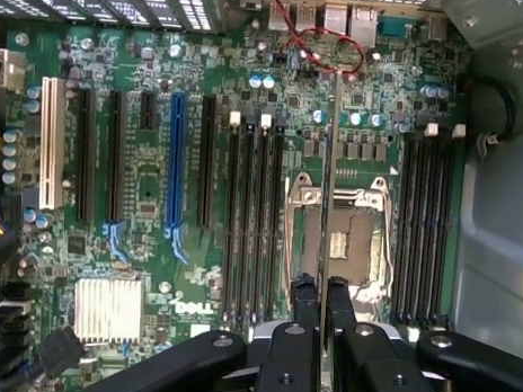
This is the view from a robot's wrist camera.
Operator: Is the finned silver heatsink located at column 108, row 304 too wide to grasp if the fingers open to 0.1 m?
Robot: no
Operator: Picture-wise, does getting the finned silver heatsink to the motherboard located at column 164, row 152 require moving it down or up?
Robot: up
